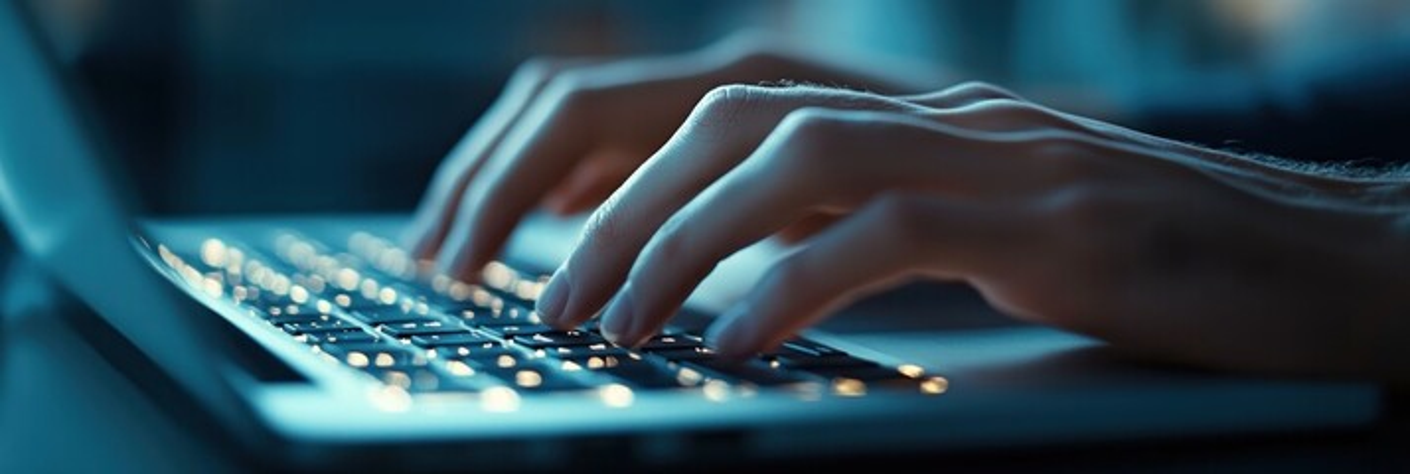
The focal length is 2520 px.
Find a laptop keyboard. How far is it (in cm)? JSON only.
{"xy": [484, 328], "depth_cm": 72.6}
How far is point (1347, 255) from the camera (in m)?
0.668
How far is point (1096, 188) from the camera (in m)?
0.663
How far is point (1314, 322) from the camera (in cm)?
64.1
